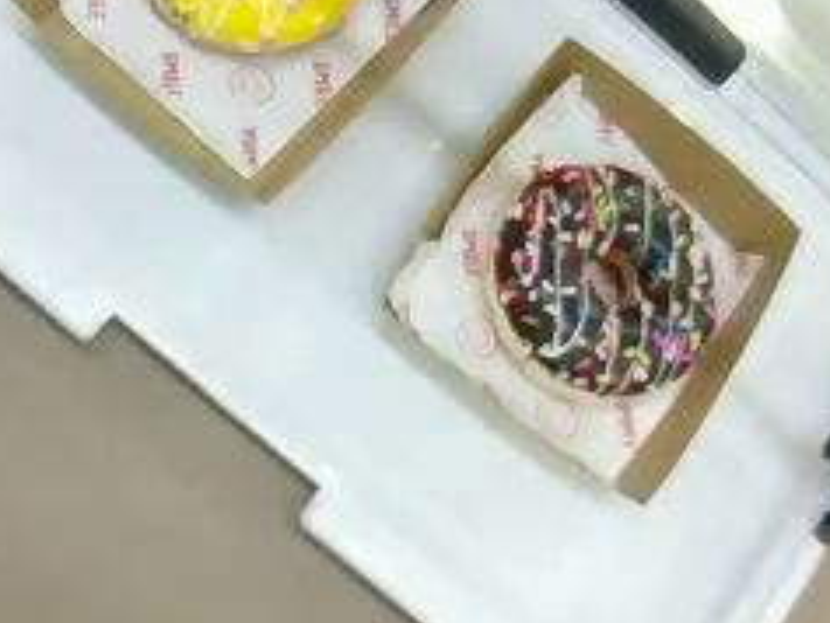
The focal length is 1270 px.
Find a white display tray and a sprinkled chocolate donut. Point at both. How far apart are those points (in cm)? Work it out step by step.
White display tray: at (576, 593), depth ≈ 48.3 cm
Sprinkled chocolate donut: at (597, 267), depth ≈ 47.5 cm
Offset across the image ≈ 12.7 cm
Depth offset = 48.3 − 47.5 = 0.8 cm
Distance = √(offset across the image² + depth offset²) = √(12.7² + 0.8²) = 12.7 cm
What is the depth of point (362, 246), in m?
0.491
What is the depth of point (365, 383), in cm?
48.2
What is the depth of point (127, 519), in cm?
46.6
